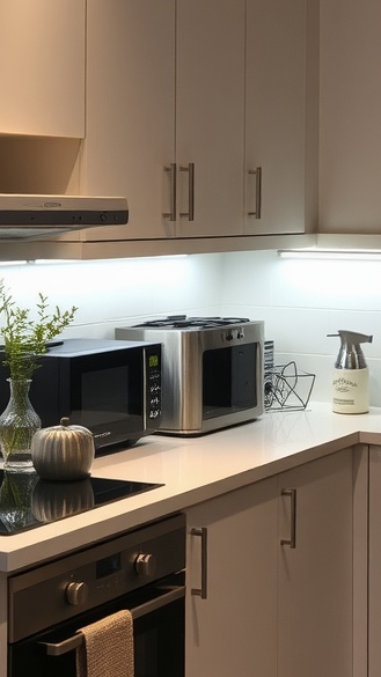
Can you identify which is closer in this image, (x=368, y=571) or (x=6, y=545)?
(x=6, y=545)

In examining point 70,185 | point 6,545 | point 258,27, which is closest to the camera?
point 6,545

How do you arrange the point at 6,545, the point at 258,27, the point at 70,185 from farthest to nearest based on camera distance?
the point at 258,27 → the point at 70,185 → the point at 6,545

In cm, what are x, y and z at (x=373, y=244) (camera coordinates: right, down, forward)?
(51, -26, 362)

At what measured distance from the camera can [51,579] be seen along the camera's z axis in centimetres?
224

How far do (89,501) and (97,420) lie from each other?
0.50 meters

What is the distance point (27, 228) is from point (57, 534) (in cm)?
58

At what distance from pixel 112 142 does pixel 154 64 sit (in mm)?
255

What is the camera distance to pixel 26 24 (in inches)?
99.8

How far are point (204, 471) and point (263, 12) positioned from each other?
4.33 feet

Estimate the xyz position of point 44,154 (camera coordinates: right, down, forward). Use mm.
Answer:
(-313, -395, 2753)

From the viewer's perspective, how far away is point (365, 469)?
3394 millimetres

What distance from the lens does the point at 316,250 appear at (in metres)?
3.79

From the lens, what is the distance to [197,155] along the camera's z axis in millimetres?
3144

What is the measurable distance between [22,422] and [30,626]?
2.08ft

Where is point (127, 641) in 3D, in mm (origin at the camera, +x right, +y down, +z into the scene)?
(-114, 551, 2403)

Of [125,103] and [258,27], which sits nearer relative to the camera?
[125,103]

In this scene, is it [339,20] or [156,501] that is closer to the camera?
[156,501]

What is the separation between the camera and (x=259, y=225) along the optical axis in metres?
3.45

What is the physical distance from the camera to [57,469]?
2.62m

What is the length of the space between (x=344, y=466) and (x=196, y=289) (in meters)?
0.76

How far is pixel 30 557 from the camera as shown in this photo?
2.16m

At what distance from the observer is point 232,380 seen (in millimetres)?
3409
